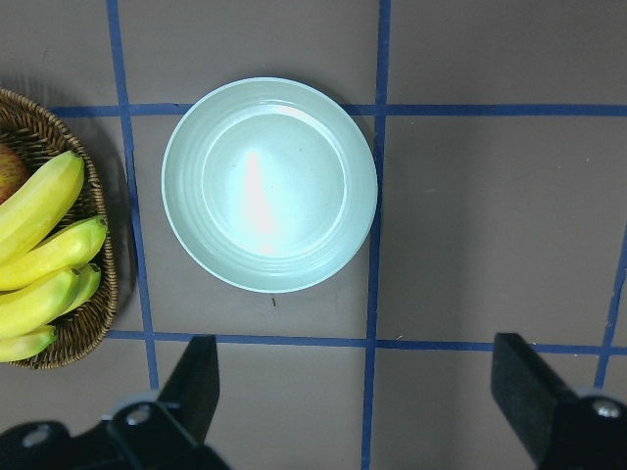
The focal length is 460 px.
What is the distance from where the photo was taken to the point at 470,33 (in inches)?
15.44

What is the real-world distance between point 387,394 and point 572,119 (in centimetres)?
32.7

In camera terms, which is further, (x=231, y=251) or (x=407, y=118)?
(x=231, y=251)

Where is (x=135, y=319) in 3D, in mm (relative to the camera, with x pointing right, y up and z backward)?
(-198, -92, -489)

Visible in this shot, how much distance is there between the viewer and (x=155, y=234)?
461mm

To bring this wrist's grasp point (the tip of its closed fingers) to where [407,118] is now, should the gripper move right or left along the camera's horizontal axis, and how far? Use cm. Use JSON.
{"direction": "right", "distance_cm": 6.6}

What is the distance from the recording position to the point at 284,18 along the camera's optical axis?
39.8 centimetres

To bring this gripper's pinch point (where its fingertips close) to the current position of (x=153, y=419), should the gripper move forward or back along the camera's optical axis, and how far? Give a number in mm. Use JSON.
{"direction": "back", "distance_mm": 61}

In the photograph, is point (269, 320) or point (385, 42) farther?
point (269, 320)

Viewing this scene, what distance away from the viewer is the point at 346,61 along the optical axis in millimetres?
405

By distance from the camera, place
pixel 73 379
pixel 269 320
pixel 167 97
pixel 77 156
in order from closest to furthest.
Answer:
pixel 77 156
pixel 167 97
pixel 269 320
pixel 73 379

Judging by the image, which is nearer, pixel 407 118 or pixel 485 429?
pixel 407 118

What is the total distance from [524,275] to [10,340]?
0.498m

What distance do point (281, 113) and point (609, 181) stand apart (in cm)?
30.6

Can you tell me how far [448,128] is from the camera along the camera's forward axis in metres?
0.415

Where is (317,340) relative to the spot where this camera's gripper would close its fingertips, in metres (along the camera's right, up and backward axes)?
(-0.015, -0.074, -0.323)

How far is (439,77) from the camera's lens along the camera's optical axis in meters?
0.403

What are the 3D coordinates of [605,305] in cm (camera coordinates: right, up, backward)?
(28.2, -7.1, -45.2)

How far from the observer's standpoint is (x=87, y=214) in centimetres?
44.1

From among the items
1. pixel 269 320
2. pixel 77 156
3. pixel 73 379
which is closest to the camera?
pixel 77 156

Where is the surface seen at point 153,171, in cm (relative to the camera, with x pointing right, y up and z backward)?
(-16.2, 6.0, -44.3)

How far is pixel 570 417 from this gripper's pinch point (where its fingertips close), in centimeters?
7.2

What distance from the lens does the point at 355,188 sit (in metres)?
0.421

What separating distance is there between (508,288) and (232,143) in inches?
11.90

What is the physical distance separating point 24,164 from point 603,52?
52.6cm

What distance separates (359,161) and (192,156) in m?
0.153

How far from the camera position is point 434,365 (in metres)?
0.483
